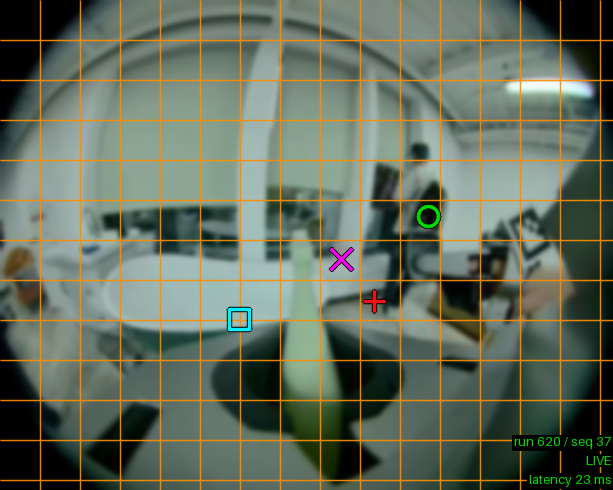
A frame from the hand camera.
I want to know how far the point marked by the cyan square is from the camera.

approx. 97.7 cm

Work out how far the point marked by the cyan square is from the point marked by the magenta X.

approx. 103.6 cm

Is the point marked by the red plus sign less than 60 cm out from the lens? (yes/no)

no

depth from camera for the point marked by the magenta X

approx. 140.1 cm

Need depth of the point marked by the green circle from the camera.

approx. 100.5 cm

